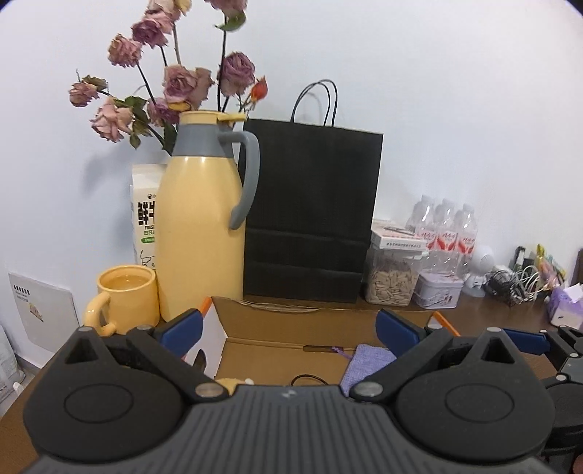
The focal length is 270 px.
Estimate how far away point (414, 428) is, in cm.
4.3
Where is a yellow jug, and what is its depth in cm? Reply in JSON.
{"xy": [203, 204], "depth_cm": 33.1}
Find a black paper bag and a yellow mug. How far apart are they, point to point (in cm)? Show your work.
Black paper bag: at (310, 216), depth: about 48.6 cm
Yellow mug: at (126, 300), depth: about 31.8 cm
Offset across the image: about 28.9 cm
Depth offset = 48.6 - 31.8 = 16.8 cm
Distance = sqrt(offset across the image^2 + depth offset^2) = sqrt(28.9^2 + 16.8^2) = 33.4 cm
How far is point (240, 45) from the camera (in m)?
0.482
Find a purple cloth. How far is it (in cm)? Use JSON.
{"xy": [369, 359], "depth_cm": 33.6}
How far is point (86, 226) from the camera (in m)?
0.594
